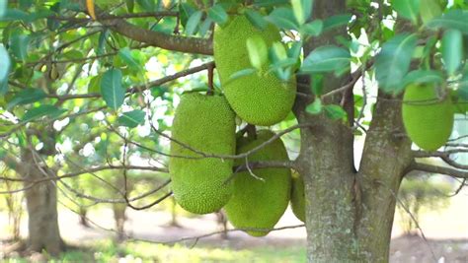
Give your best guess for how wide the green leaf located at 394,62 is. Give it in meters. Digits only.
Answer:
0.07
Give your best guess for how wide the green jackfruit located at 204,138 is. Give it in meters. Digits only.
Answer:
0.21
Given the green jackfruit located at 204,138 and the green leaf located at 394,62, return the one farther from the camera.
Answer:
green jackfruit
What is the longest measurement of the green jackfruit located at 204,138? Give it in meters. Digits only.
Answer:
0.38
